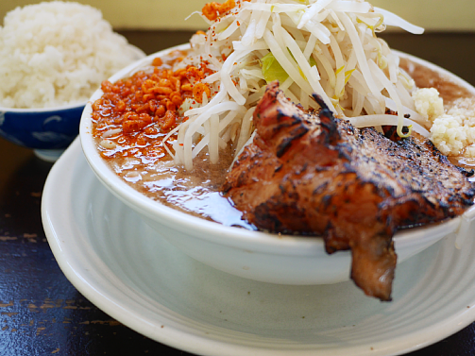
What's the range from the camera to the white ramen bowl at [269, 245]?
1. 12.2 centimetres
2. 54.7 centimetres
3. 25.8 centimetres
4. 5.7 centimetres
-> 3. 25.8 centimetres
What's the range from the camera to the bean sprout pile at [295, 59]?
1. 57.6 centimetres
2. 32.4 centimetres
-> 2. 32.4 centimetres
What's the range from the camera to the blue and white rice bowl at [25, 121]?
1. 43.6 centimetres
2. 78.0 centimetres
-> 1. 43.6 centimetres
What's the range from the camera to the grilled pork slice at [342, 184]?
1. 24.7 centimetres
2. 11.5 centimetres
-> 1. 24.7 centimetres
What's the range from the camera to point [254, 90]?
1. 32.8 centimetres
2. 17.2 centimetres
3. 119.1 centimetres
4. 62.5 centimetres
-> 1. 32.8 centimetres
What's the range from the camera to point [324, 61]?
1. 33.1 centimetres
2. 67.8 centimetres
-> 1. 33.1 centimetres
